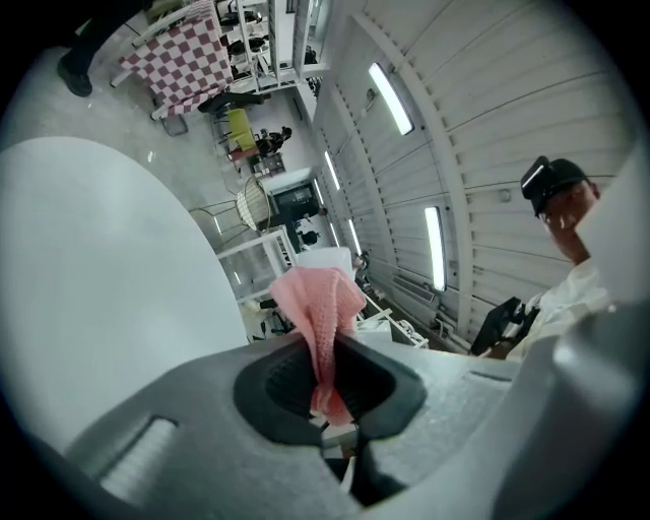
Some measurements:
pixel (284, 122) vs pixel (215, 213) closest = Pixel (215, 213).
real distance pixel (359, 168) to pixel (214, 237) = 3.55 m.
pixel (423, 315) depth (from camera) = 2.65 m.
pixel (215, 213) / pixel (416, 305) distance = 3.77 m.
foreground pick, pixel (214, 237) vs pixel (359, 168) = Pixel (214, 237).
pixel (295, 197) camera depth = 4.06 m.
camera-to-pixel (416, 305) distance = 2.79 m.
